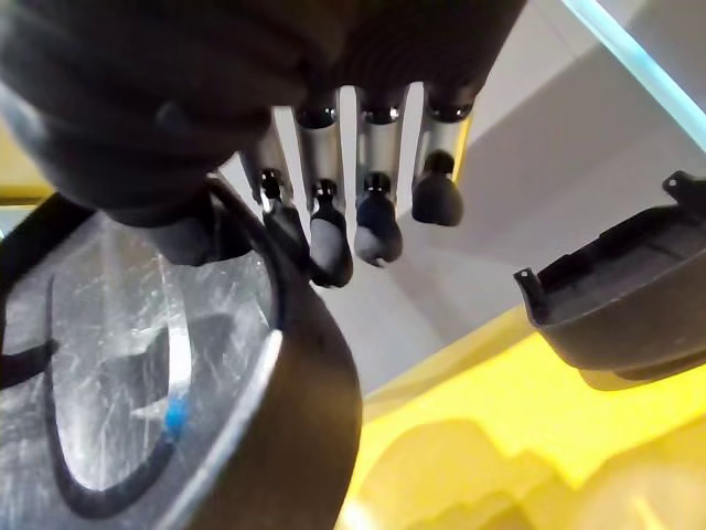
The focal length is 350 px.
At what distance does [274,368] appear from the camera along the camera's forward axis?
0.097 meters

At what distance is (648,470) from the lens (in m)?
0.133

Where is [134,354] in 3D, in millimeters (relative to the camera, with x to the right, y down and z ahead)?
(-88, 32, 152)

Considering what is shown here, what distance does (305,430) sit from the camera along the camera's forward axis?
106 millimetres

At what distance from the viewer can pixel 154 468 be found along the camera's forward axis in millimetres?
117

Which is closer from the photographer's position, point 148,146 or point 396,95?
point 148,146

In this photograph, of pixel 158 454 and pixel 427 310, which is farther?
pixel 427 310

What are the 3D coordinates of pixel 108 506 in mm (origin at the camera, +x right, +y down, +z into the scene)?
(-78, 77, 119)

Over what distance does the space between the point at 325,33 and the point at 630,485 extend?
18.3 centimetres

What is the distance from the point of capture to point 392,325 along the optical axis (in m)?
0.857

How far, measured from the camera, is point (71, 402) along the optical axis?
6.20 inches

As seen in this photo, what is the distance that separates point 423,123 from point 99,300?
0.134 m

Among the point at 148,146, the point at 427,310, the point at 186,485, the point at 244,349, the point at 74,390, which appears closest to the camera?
the point at 148,146

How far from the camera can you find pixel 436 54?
0.250ft

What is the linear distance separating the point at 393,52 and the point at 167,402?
0.132 m

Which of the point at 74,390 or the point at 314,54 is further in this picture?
the point at 74,390

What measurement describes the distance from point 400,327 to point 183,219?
794 millimetres

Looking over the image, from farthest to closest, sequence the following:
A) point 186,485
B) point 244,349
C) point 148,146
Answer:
point 244,349, point 186,485, point 148,146

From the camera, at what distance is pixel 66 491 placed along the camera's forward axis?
134 mm

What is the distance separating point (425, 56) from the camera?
76mm

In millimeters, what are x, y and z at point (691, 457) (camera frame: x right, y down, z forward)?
(130, 64, 125)

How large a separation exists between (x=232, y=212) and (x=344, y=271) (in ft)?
0.127

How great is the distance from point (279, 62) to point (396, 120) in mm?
61
